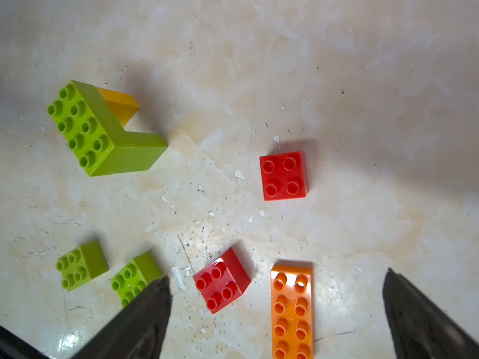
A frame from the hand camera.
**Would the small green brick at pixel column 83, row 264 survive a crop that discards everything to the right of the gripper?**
Yes.

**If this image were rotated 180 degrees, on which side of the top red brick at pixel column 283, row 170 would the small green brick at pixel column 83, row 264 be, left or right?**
Right.

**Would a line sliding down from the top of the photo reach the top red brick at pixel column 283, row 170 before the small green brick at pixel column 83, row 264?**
Yes.

